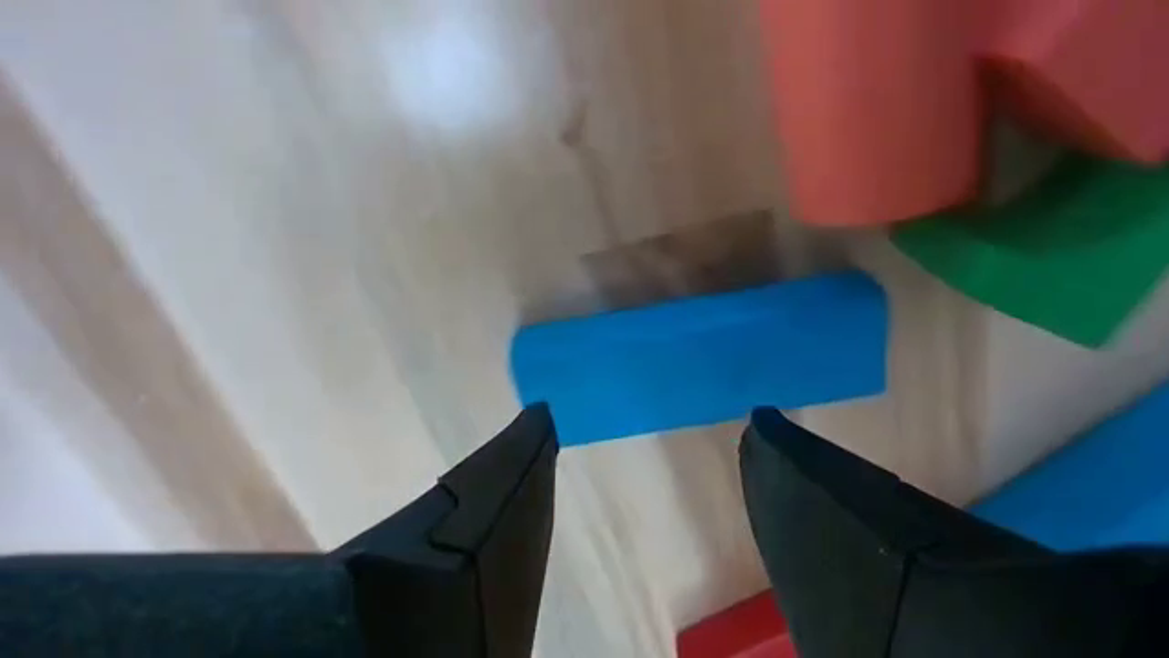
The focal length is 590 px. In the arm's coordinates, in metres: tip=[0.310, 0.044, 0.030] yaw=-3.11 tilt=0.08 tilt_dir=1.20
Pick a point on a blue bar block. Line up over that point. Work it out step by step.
Blue bar block: at (676, 364)
Where the gripper would land: (641, 402)
Offset right in the picture ~ 0.006 m
Offset up in the picture ~ 0.009 m
Picture right, in the arm's axes = (cos(yaw), sin(yaw)) = (cos(-3.11), sin(-3.11)) = (-1.000, -0.032)
Picture up, in the arm's axes = (-sin(yaw), cos(yaw)) = (0.032, -1.000)
Move = offset right * picture right + offset up * picture up = 0.006 * (-1.000, -0.032) + 0.009 * (0.032, -1.000) = (-0.006, -0.009) m
Goal = tip + move = (0.310, 0.044) + (-0.006, -0.009) = (0.304, 0.035) m
Distance to move = sqrt((-0.006)**2 + (-0.009)**2) = 0.011 m
Lined up already (within 0.02 m)? 0.011 < 0.02, so yes
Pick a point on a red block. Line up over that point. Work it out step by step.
Red block: at (744, 631)
Where the gripper would land: (641, 402)
Offset right in the picture ~ 0.032 m
Offset up in the picture ~ -0.082 m
Picture right, in the arm's axes = (cos(yaw), sin(yaw)) = (cos(-3.11), sin(-3.11)) = (-1.000, -0.032)
Picture up, in the arm's axes = (-sin(yaw), cos(yaw)) = (0.032, -1.000)
Move = offset right * picture right + offset up * picture up = 0.032 * (-1.000, -0.032) + (-0.082) * (0.032, -1.000) = (-0.035, 0.081) m
Goal = tip + move = (0.310, 0.044) + (-0.035, 0.081) = (0.275, 0.125) m
Distance to move = sqrt((-0.035)**2 + 0.081**2) = 0.088 m
Lined up already (within 0.02 m)? 0.088 >= 0.02, so no
